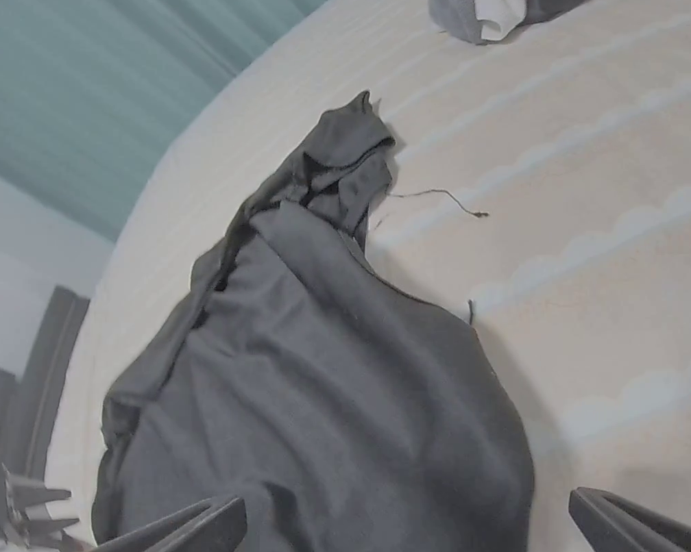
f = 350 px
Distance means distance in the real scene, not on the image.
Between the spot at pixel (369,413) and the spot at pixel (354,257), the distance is 8.8 cm.
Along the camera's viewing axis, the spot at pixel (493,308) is 17.0 cm out.
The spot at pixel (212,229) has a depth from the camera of 50.4 cm.
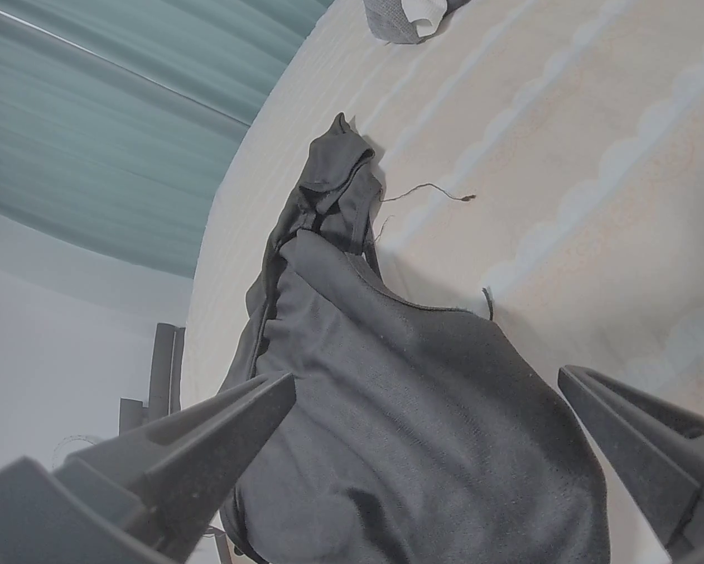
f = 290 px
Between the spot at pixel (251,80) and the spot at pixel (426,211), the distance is 165.8 cm.
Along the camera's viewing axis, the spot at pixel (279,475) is 28.1 cm out.
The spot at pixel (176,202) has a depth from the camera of 194.8 cm.
